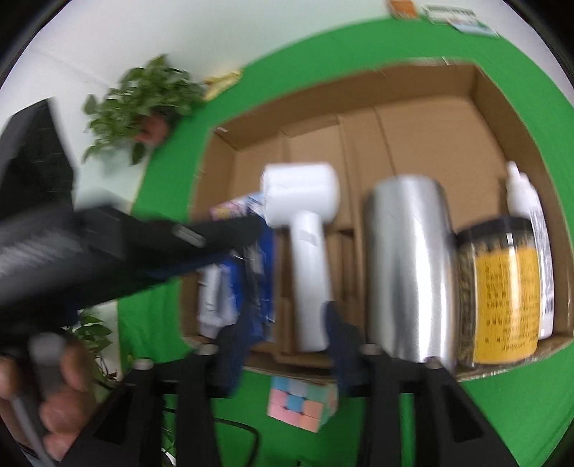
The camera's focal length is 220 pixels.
Query: Guess how far the surface at <417, 371> is from the lens.
Result: It's about 5.9 cm away.
Query: In this image, which is closer: the surface at <244, 341> or the surface at <426, 80>?
Result: Closer: the surface at <244, 341>
Query: Farther one, the surface at <304, 232> or the surface at <222, 171>?
Result: the surface at <222, 171>
